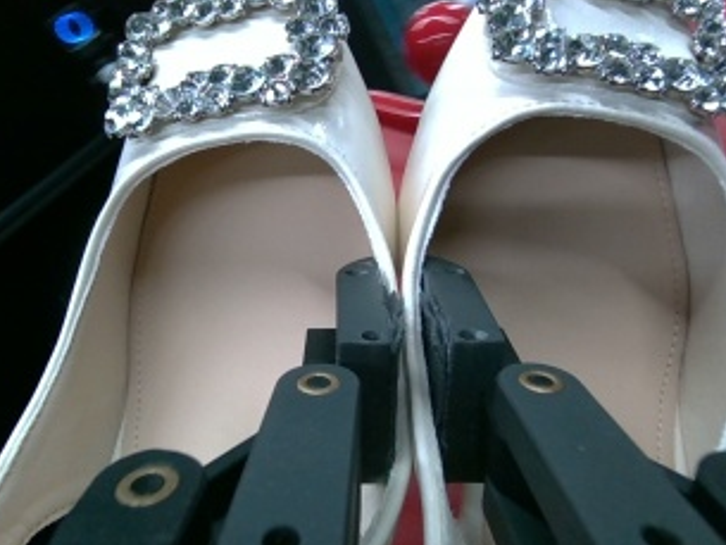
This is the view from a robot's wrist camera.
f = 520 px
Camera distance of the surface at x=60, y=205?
Approximately 105.8 centimetres.
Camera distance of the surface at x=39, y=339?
Approximately 106.1 centimetres.
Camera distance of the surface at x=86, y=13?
Approximately 104.6 centimetres.
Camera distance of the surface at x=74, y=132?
Approximately 106.5 centimetres.
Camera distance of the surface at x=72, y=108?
Approximately 105.8 centimetres.
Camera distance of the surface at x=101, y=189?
Approximately 111.3 centimetres.
